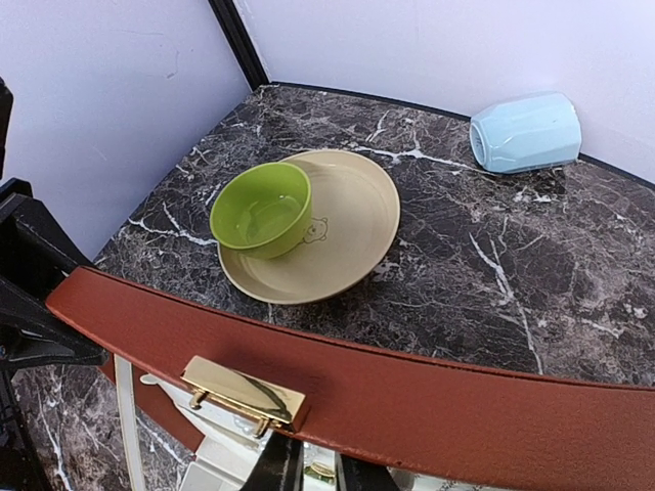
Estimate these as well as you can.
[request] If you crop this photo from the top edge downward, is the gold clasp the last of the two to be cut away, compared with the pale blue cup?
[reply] Yes
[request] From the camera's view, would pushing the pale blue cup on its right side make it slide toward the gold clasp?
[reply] Yes
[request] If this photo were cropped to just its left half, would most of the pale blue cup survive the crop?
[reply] No
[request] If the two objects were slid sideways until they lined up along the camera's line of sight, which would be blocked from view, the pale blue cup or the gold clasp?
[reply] The pale blue cup
